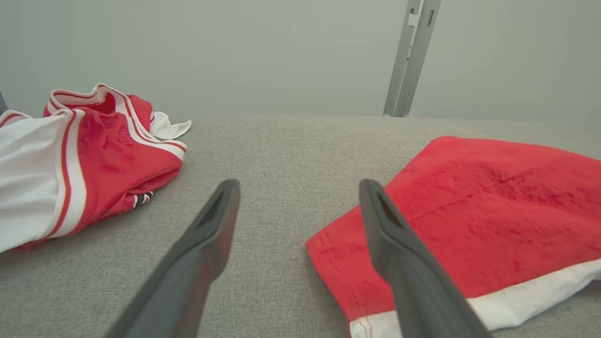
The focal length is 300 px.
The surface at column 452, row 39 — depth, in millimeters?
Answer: About 742 mm.
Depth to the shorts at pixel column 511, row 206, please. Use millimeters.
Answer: About 234 mm.
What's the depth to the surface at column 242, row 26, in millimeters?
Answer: About 672 mm.
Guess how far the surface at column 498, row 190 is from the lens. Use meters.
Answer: About 0.244 m.
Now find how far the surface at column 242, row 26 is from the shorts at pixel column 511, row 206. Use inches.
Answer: About 25.0 in.
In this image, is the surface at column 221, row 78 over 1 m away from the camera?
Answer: No.
